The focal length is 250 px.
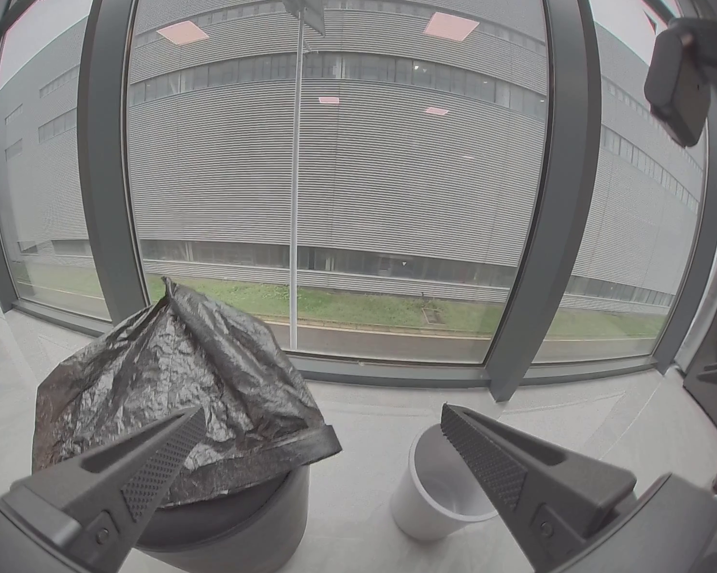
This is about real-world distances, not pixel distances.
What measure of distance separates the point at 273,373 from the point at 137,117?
3.142 feet

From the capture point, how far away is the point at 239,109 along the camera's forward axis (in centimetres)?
57.7

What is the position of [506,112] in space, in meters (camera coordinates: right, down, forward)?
(0.464, -0.517, 0.618)

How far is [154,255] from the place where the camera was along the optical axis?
73.4cm

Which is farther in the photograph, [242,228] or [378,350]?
[378,350]

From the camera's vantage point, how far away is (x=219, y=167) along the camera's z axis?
64.0 cm

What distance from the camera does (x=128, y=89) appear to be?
0.478m

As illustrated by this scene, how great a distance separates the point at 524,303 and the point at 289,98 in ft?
3.177

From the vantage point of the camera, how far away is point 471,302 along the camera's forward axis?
869 mm

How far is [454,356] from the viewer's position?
961mm

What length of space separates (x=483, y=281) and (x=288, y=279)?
2.172 ft

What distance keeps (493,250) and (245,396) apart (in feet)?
2.746

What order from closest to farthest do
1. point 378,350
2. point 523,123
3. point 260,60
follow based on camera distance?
point 260,60, point 523,123, point 378,350

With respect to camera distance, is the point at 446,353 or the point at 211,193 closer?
the point at 211,193

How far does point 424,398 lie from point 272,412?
0.788m

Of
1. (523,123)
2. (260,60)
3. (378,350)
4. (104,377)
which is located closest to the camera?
(104,377)

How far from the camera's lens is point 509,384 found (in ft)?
2.692

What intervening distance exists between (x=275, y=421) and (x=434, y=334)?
2.635ft

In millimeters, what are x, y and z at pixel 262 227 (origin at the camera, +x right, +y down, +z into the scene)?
(-293, -185, 726)

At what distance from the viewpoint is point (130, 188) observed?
625 mm

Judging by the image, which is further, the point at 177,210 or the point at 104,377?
the point at 177,210

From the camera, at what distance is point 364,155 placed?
2.167ft

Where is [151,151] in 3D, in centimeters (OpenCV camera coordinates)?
(-66.2, -45.3, 58.9)
